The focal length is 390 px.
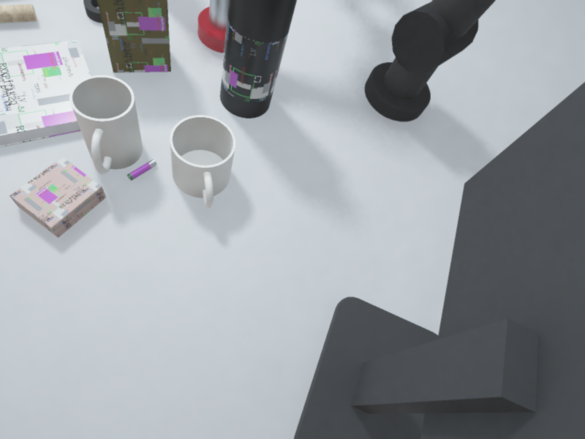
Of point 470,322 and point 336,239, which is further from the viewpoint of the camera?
point 336,239

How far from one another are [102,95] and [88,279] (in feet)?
0.809

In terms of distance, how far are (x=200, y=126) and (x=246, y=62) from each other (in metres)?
0.113

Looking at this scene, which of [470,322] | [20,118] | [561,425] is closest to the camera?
[561,425]

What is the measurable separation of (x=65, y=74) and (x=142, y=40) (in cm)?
12.6

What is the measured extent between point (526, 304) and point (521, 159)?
174mm

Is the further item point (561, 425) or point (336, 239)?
point (336, 239)

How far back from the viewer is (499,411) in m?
0.281

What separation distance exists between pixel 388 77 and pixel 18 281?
655 millimetres

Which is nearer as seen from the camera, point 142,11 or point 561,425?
point 561,425

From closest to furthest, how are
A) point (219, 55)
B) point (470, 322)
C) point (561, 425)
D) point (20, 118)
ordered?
1. point (561, 425)
2. point (470, 322)
3. point (20, 118)
4. point (219, 55)

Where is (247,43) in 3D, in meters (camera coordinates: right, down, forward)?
(-0.061, -0.239, 0.531)

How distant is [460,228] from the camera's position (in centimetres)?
47.3

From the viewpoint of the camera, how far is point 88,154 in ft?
1.854

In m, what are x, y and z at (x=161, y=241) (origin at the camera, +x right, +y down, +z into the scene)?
(-0.180, 0.030, 0.534)

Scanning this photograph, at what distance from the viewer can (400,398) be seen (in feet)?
1.237

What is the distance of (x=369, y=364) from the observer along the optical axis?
1.598 feet

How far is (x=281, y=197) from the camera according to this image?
60.9 cm

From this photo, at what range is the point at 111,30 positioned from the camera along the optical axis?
57.1 centimetres

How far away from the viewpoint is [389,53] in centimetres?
82.8

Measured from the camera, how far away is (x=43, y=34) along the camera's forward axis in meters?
0.640

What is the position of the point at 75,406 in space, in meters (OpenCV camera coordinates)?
(-0.239, 0.206, 0.430)

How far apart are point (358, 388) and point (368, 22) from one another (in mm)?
750
